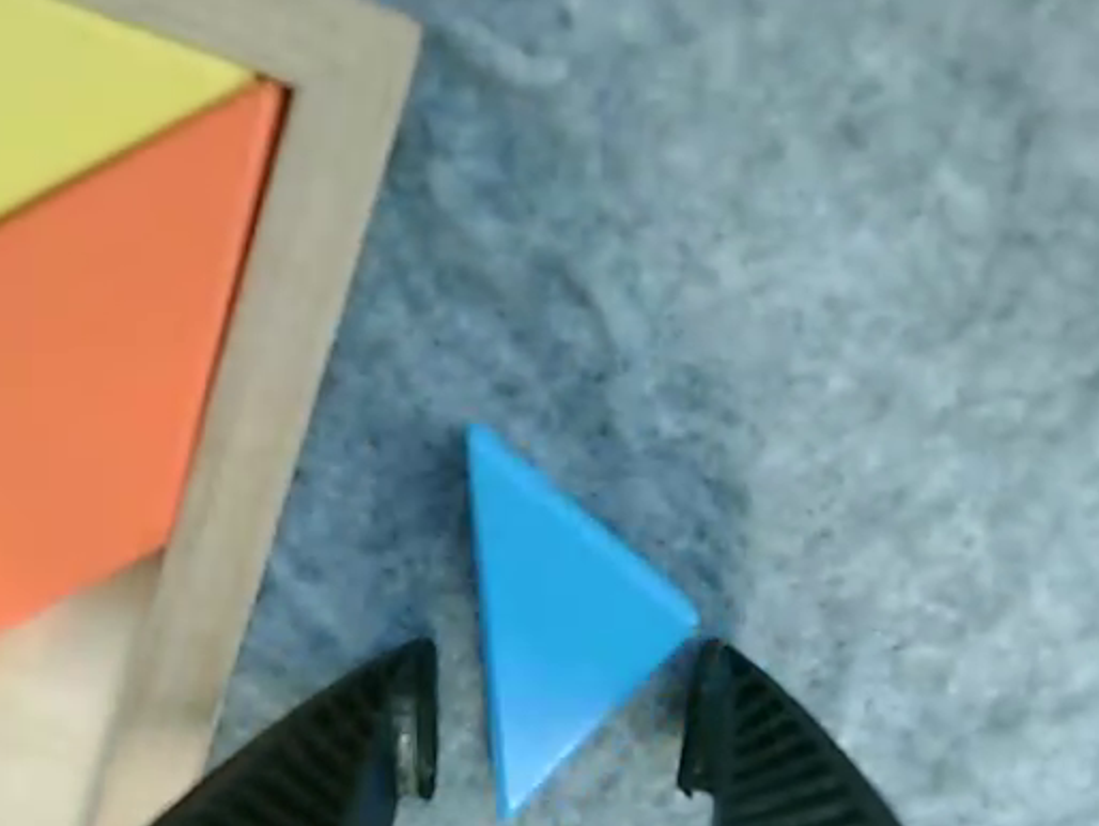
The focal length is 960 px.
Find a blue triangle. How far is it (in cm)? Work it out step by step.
Pixel: (559, 608)
Opposite edges: (480, 622), (691, 604)
Apparent size = sqrt((691 - 480)^2 + (622 - 604)^2) = 212 px
Actual size ≈ 2.5 cm
Depth = focal length * actual size / apparent size = 960 * 2.5 / 212 = 11.3 cm
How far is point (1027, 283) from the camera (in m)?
0.11
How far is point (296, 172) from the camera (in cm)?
9.7
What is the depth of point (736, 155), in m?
0.11
